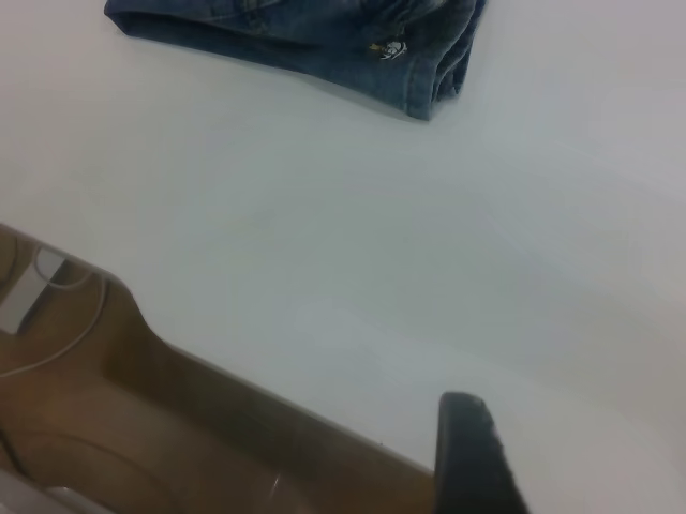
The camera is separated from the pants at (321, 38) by 0.457 m.
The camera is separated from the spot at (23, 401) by 1.224 m.
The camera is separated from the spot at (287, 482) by 1.141 m.
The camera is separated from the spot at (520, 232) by 0.431 m.
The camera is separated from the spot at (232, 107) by 0.486 m.
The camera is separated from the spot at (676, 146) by 0.453 m.
